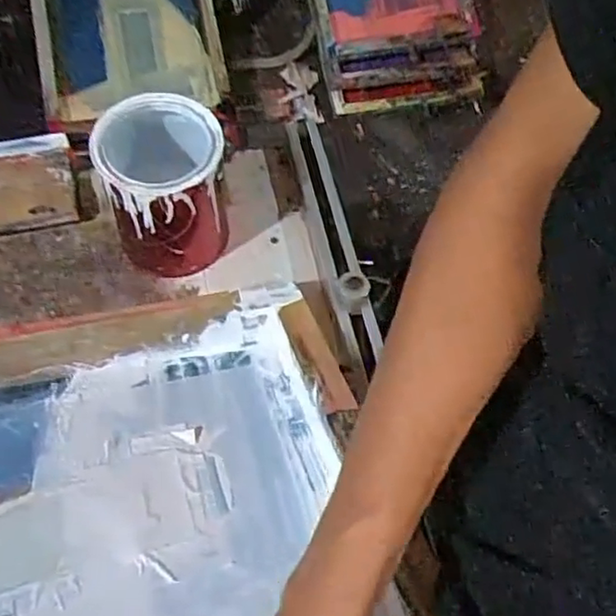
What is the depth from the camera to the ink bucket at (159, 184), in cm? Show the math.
Edge pixels: (158, 93), (159, 276)
Real size across the line of sight ≈ 17.1 cm
Apparent size = √((159 − 158)² + (276 − 93)²) = 183 px
Focal length ≈ 640 px
Distance from the camera = focal length × real size ÷ apparent size = 640 × 17.1 ÷ 183 = 59.8 cm
